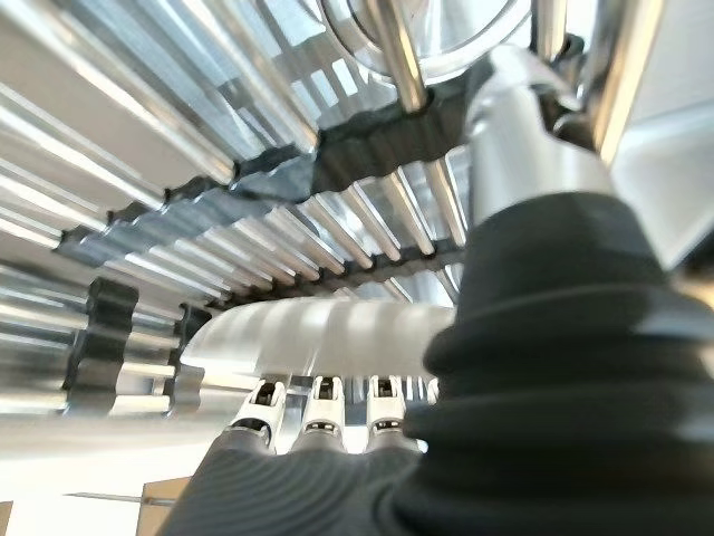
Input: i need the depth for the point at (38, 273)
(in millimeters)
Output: Looks like 160 mm.
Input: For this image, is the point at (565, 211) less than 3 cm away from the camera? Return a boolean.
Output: false
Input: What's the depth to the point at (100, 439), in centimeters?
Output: The point at (100, 439) sits about 17.0 cm away.
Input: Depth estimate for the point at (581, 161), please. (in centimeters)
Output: 6.5 cm, roughly.
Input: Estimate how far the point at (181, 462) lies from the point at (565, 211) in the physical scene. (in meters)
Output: It comes to 0.243 m.
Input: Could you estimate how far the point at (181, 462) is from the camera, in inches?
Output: 8.2 in.
